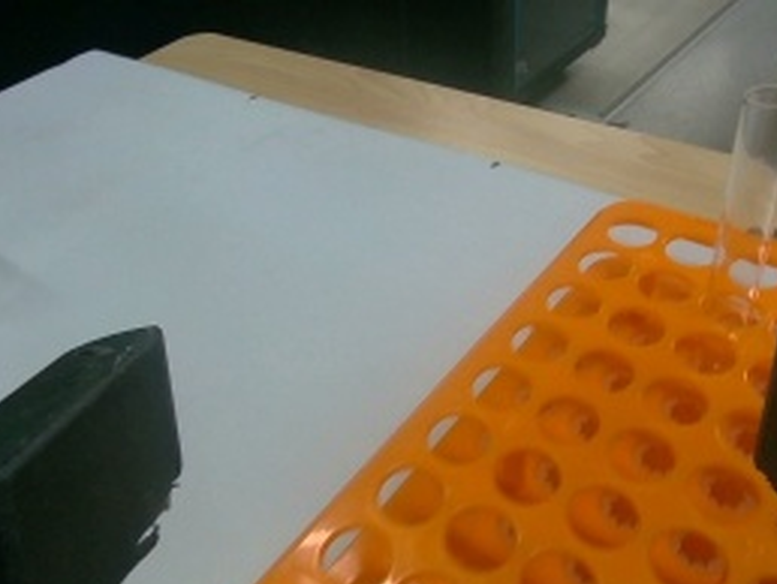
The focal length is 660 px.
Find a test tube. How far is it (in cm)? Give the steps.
Position in the image: (775, 103)
Opposite edges: (725, 197), (775, 207)
Size in the image = √((775 - 725)² + (207 - 197)²) = 51 px
Real size ≈ 1.4 cm
Depth = focal length · real size / size in the image = 660 · 1.4 / 51 = 18.1 cm
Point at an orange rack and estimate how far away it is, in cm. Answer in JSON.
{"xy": [555, 567], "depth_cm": 15.9}
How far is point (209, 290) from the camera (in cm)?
31.8
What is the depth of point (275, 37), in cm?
105.2
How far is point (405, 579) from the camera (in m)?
0.160
